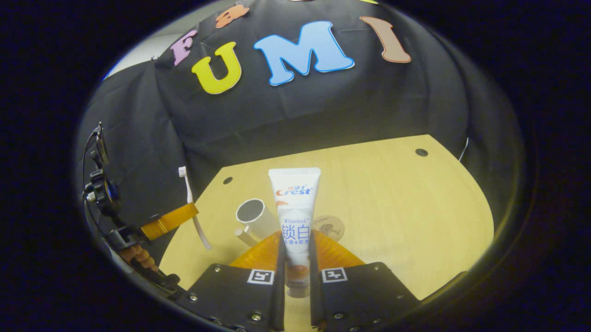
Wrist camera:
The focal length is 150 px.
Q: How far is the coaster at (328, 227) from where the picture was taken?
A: Around 32.1 cm.
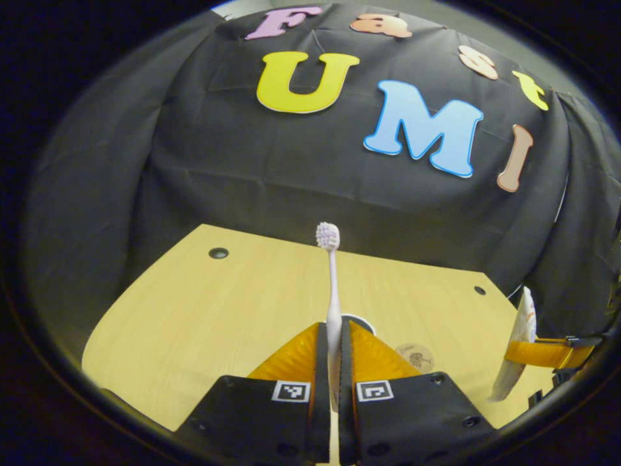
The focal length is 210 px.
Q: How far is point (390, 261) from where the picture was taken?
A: Around 67.3 cm.
